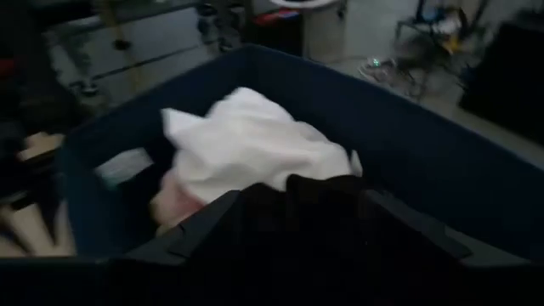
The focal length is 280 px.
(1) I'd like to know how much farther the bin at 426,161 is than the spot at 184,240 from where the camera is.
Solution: 0.221 metres.
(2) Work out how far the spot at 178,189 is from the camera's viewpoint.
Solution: 0.277 metres.
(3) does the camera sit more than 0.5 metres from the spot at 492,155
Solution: Nope.
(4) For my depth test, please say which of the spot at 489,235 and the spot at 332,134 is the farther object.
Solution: The spot at 332,134.
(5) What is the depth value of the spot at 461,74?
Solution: 1.646 metres.
